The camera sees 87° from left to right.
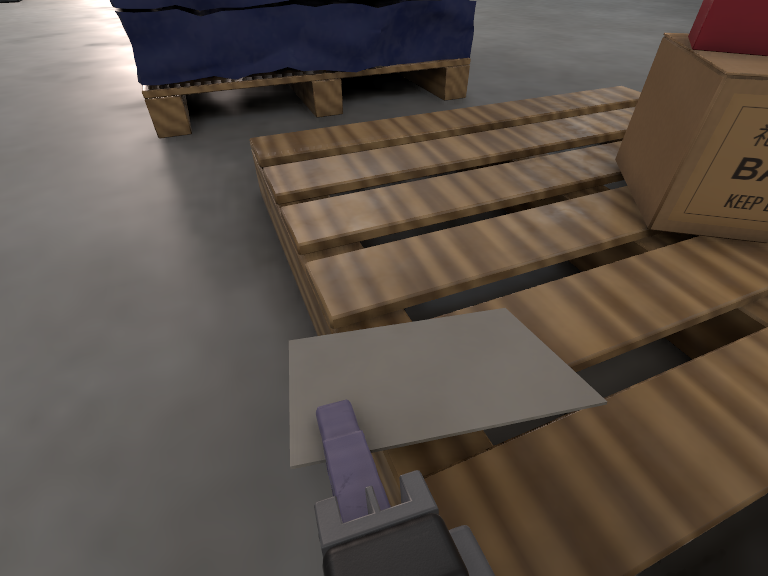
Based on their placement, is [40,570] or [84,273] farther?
[84,273]

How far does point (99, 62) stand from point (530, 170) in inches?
80.55

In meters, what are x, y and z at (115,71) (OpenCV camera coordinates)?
(-1.120, -0.903, 1.699)

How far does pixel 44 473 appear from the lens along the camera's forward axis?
1.426 ft

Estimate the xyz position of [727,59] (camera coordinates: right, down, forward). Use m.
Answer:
(0.405, -0.269, 0.480)

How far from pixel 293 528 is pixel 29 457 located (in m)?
0.310

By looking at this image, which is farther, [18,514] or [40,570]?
[18,514]

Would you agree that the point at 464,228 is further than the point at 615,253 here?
No

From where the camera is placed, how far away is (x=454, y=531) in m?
0.190

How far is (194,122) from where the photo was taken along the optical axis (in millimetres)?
1243

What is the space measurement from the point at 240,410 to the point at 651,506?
417 millimetres

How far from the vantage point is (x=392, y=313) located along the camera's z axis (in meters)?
0.470

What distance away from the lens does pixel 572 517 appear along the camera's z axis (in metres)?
0.288

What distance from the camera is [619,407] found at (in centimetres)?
35.5

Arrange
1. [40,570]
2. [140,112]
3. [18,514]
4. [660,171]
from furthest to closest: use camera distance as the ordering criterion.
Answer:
[140,112], [660,171], [18,514], [40,570]

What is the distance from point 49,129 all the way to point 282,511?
1367 millimetres

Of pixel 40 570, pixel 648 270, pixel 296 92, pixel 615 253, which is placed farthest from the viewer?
pixel 296 92

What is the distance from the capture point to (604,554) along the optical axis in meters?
0.270

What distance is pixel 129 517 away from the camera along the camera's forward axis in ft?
1.319

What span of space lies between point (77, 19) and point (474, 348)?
144.70 inches

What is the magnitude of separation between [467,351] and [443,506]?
122mm

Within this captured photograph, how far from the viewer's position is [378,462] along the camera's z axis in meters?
0.382

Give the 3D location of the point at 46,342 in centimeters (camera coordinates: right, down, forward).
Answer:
(-47.5, 7.7, 57.4)
